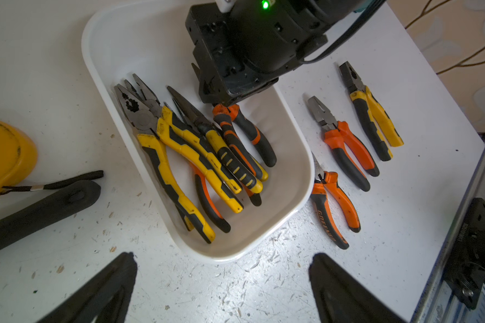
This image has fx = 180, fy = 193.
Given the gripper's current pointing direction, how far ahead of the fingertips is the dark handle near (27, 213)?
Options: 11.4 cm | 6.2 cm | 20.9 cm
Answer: 6.2 cm
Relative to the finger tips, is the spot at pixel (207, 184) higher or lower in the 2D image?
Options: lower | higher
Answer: higher
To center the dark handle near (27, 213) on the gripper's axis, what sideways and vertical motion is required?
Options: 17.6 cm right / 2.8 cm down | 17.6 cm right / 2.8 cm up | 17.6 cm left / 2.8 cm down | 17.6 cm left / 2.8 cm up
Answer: 17.6 cm left / 2.8 cm down
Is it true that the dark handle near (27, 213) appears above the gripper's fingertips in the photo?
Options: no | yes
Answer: yes
